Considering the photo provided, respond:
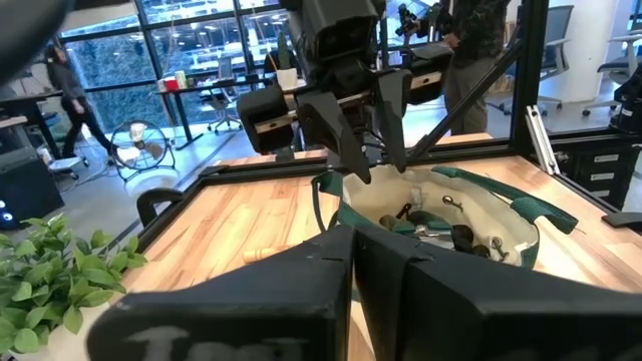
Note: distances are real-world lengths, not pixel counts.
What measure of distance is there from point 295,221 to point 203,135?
4.313 m

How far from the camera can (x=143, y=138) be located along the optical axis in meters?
3.789

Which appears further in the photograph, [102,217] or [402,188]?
[102,217]

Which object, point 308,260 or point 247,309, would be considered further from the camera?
point 308,260

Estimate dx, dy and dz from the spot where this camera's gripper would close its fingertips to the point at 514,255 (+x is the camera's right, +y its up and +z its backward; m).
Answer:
(0.135, -0.035, -0.135)

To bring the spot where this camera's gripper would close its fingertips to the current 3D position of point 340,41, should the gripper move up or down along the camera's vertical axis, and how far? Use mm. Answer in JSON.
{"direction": "up", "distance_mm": 126}

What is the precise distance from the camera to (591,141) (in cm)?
67.6

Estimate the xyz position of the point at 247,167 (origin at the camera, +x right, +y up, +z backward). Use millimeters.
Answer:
(-191, 39, -818)

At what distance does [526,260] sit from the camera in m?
0.237

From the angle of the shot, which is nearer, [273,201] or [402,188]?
[402,188]

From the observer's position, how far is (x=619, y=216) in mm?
445

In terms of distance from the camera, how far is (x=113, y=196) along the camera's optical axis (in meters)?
3.205

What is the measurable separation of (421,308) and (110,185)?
414.8cm

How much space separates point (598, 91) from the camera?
332.9 cm

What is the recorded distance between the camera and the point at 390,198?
1.144 ft

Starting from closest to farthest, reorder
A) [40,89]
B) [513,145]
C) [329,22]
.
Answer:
1. [329,22]
2. [513,145]
3. [40,89]

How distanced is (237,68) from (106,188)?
6.501ft

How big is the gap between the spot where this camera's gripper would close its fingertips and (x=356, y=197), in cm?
23.9

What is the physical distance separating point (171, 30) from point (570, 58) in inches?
175.20

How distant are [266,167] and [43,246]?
0.517 m

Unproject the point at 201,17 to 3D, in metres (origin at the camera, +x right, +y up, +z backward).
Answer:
(-1.442, 1.962, -3.807)

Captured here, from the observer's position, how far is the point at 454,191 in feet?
1.051

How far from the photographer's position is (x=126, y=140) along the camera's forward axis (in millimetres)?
3759

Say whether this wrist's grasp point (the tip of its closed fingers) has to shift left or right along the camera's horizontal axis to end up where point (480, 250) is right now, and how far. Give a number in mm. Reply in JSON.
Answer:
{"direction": "right", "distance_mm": 122}

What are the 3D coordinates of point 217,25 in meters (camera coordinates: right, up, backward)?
(-1.254, 1.869, -3.817)

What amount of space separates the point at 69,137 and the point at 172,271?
4.429m

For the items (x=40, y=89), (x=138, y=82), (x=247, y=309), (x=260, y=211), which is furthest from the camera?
(x=138, y=82)
